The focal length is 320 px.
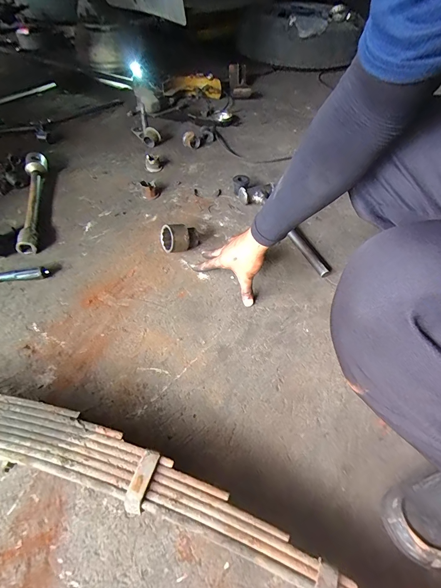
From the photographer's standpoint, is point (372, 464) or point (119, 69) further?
point (119, 69)

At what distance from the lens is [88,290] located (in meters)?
0.667

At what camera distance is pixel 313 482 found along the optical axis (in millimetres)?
453

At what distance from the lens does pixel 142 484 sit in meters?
0.375

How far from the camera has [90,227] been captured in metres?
0.786

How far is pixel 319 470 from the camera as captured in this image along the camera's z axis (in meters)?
0.462

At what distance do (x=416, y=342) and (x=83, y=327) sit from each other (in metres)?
0.565

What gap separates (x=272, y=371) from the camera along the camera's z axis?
561mm

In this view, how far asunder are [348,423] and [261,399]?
143 mm

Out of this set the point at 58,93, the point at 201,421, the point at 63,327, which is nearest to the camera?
the point at 201,421

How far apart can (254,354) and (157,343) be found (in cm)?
18.1

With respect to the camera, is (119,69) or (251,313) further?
(119,69)

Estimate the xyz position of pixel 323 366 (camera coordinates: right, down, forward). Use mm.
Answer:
(188, 131, 572)

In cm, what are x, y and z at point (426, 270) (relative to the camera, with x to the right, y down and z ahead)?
(12.3, -1.4, 18.8)

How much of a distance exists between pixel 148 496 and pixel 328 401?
1.039 ft

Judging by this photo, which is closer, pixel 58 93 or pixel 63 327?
pixel 63 327

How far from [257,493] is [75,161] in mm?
1032

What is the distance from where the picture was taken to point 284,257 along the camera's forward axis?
2.515 ft

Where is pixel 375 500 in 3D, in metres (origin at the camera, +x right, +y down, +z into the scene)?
(0.216, 0.287, 0.437)

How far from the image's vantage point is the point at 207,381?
543 millimetres

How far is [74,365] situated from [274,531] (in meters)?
0.399

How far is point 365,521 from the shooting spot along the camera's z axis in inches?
16.72

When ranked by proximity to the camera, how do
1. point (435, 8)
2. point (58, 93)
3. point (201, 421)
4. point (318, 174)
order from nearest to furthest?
point (435, 8), point (318, 174), point (201, 421), point (58, 93)
